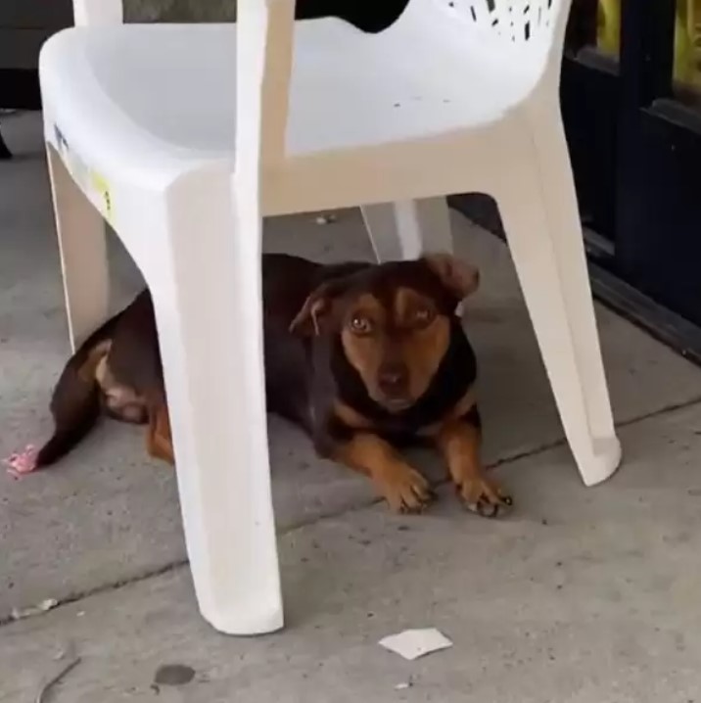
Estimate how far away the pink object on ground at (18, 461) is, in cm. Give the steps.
Opposite edges: (6, 470), (38, 452)
Real size ~ 4.2 cm
Size in the image = sqrt((38 - 6)**2 + (470 - 452)**2) = 37 px
Focal length ~ 1370 px
Distance from the camera = focal length * real size / size in the image = 1370 * 4.2 / 37 = 155.5 cm
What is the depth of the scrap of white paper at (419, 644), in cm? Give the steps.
Opposite edges: (378, 643), (452, 644)
Real size ~ 6.7 cm
Size in the image = sqrt((452 - 378)**2 + (644 - 643)**2) = 74 px
Distance from the camera = focal length * real size / size in the image = 1370 * 6.7 / 74 = 124.0 cm
